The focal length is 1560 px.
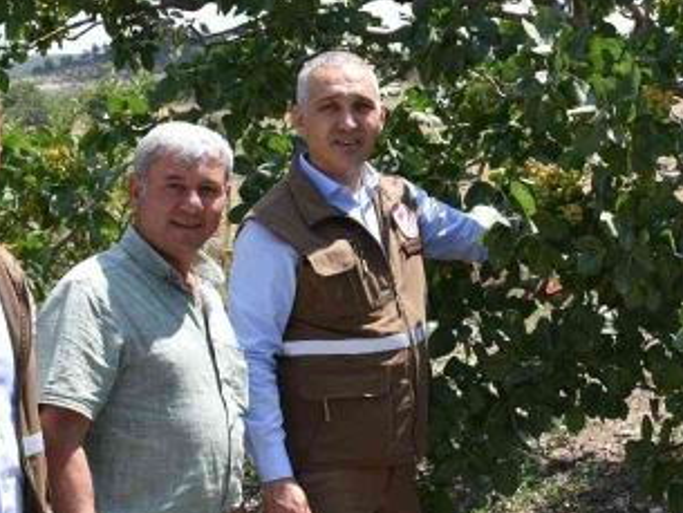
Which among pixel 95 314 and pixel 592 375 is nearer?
pixel 95 314

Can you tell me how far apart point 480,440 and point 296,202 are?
1.16 meters

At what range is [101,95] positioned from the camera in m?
4.77

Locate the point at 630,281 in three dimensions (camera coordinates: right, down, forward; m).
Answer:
(0.72, 0.06, 3.83)

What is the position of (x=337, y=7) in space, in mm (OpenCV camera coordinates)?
(-9, -749, 4810)

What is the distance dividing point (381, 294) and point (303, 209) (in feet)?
0.93

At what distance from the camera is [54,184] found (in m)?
4.51

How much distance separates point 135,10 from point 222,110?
446 mm

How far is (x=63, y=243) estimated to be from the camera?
4594 mm

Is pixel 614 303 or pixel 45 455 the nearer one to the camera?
pixel 45 455

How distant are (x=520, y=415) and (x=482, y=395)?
0.18 metres

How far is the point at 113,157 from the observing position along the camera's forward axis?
4.64m

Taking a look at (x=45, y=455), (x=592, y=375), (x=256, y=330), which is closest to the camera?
(x=45, y=455)

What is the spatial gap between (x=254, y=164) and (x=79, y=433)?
1667 millimetres

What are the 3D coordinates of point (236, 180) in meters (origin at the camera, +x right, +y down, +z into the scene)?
(-0.34, -0.24, 5.14)

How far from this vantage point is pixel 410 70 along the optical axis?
196 inches

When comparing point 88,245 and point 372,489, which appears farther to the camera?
point 88,245

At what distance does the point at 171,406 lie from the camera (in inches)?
127

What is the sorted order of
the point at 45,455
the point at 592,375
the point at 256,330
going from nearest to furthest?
the point at 45,455 < the point at 256,330 < the point at 592,375

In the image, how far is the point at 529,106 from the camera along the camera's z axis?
3.77 m

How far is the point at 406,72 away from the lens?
16.3 ft

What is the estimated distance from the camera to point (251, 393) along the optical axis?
145 inches

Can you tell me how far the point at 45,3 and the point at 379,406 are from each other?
2.03 metres
